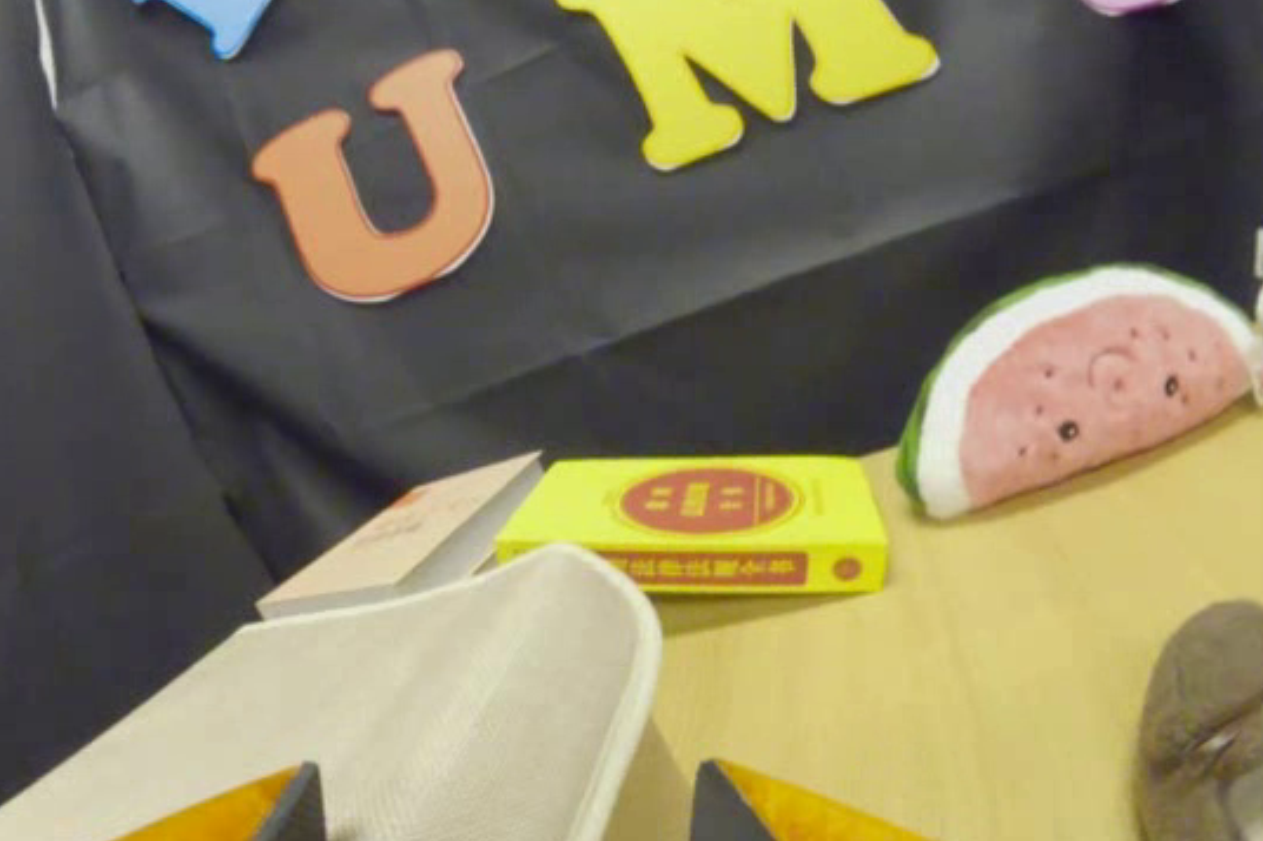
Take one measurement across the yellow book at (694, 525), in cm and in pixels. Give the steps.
True span ≈ 25.5 cm
Edge pixels: (505, 525), (882, 525)
Span in pixels = 882 − 505 = 377 px
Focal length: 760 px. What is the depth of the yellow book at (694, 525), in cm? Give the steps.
Depth = focal length × true span ÷ span in pixels = 760 × 25.5 ÷ 377 = 51.4 cm
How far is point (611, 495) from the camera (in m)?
0.553
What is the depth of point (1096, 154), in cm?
59.8
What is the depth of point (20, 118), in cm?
91.3
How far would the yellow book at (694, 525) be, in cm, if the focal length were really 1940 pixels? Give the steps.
Depth = focal length × true span ÷ span in pixels = 1940 × 25.5 ÷ 377 = 131.2 cm
